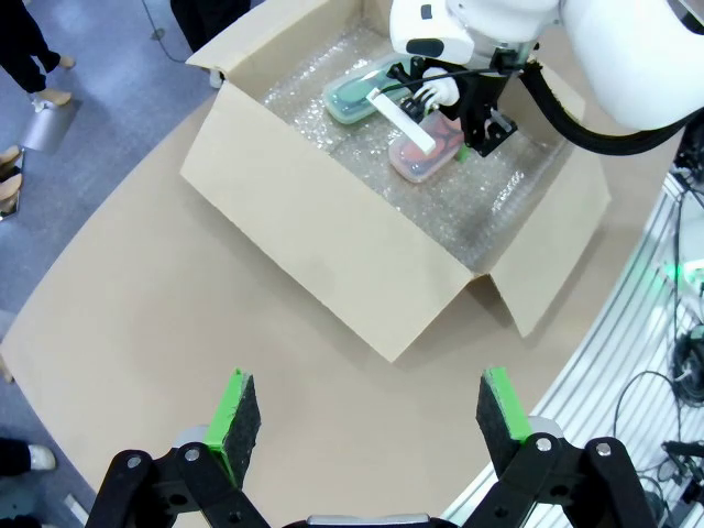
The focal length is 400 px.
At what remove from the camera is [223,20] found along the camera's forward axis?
1.075m

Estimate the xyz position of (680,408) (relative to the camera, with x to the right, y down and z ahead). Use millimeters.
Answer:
(681, 287, 586)

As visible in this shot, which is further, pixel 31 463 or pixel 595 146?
pixel 31 463

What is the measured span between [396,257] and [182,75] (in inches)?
64.04

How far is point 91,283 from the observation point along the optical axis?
44.8 cm

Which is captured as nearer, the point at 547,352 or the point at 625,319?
the point at 547,352

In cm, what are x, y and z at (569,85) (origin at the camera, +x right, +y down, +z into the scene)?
(35.8, -30.4, 53.9)

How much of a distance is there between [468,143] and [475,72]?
0.375 ft

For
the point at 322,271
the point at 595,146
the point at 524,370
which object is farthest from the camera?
the point at 524,370

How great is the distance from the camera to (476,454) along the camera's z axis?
1.412ft

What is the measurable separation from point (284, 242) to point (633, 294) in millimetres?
643

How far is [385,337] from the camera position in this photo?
408mm

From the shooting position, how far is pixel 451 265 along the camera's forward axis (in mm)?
369

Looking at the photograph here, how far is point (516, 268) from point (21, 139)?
2.202 m

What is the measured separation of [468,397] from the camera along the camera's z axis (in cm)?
44.3

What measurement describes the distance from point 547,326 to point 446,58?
13.56 inches

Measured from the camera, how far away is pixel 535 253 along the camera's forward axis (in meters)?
0.389

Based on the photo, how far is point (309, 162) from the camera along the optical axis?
15.38 inches

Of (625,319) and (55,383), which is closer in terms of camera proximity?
(55,383)

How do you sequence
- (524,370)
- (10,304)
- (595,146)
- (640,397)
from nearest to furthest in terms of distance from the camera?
(595,146) < (524,370) < (640,397) < (10,304)

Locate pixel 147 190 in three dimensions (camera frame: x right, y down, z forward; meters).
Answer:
(-0.270, -0.105, 0.475)

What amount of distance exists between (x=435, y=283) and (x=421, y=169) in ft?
0.556

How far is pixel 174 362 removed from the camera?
436 millimetres
